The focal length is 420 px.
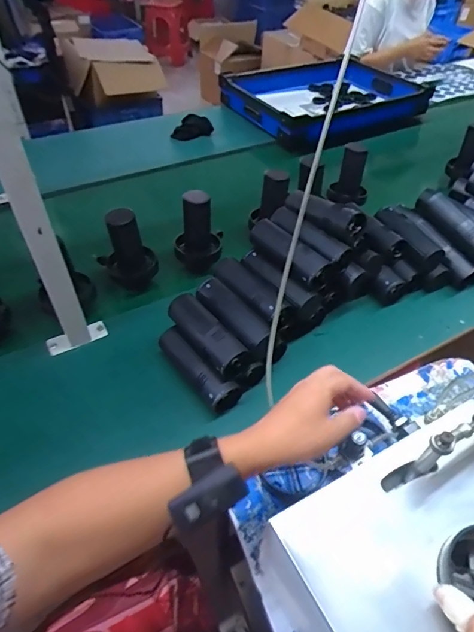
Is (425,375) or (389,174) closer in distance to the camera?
(425,375)

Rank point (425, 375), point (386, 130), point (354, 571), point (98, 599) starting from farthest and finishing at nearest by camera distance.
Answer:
point (386, 130), point (425, 375), point (98, 599), point (354, 571)

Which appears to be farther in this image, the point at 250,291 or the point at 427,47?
the point at 427,47

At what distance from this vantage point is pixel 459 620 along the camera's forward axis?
346 millimetres

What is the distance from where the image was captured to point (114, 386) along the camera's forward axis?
80.7 cm

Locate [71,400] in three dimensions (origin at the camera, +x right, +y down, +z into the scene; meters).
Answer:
(-0.312, 0.160, 0.797)

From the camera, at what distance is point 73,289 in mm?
734

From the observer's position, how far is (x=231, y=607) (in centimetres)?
108.6

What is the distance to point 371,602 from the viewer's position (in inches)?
15.20

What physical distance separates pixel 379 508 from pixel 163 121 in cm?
129.7

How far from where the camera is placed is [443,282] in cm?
86.3

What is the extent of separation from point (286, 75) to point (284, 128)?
66.4 cm

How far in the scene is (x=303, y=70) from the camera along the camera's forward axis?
1868 mm

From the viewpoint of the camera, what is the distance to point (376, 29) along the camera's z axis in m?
1.776

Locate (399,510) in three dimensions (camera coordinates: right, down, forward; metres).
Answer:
(0.169, 0.202, 0.439)

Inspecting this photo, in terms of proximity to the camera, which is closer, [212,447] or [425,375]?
[212,447]

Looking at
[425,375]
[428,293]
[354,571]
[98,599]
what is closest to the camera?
[354,571]

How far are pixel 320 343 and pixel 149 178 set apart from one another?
69.4cm

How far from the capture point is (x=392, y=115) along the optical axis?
1569 millimetres

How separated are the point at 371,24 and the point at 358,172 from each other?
1.138m

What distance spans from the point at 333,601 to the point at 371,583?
4.0 centimetres

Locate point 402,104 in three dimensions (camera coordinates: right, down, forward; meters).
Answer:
(0.601, -0.769, 1.534)

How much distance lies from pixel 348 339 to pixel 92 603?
606 mm
